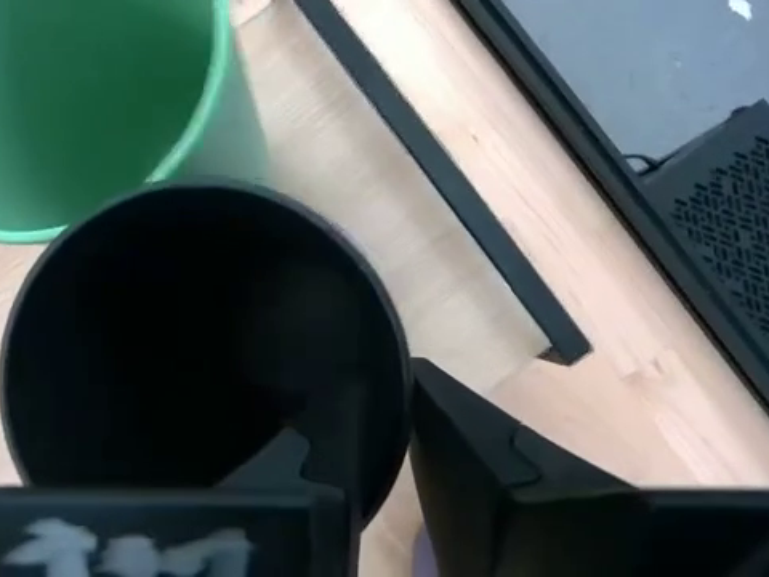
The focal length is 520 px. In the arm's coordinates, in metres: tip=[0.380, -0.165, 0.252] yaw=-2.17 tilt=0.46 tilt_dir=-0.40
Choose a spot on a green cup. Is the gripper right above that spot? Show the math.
Green cup: pixel (31, 104)
Going straight down, the gripper lands at: (384, 350)
Gap right in the image ≈ -0.104 m
Gap up in the image ≈ 0.078 m
Image right, in the arm's axes = (cos(yaw), sin(yaw)) = (cos(-2.17), sin(-2.17)) = (-0.564, -0.826)
Image up, in the arm's axes = (-sin(yaw), cos(yaw)) = (0.826, -0.564)
Move = gap right · image right + gap up · image up = -0.104 · (-0.564, -0.826) + 0.078 · (0.826, -0.564) = (0.123, 0.042) m
Target = tip + move = (0.380, -0.165) + (0.123, 0.042) = (0.503, -0.123) m
Length of the move = √(0.123² + 0.042²) = 0.130 m
Lined up (within 0.02 m)? 0.130 ≥ 0.02, so no
